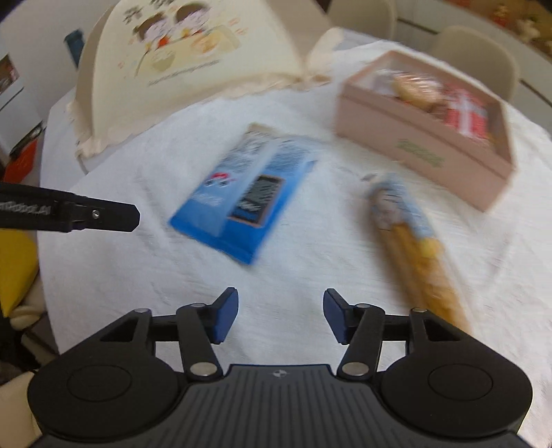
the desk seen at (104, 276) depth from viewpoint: 20.1 centimetres
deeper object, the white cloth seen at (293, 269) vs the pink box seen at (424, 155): the pink box
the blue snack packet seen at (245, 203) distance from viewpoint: 22.9 centimetres
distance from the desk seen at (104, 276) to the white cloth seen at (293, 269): 17.9 centimetres
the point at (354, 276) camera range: 19.1 centimetres
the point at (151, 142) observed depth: 29.9 centimetres
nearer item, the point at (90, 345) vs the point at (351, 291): the point at (90, 345)
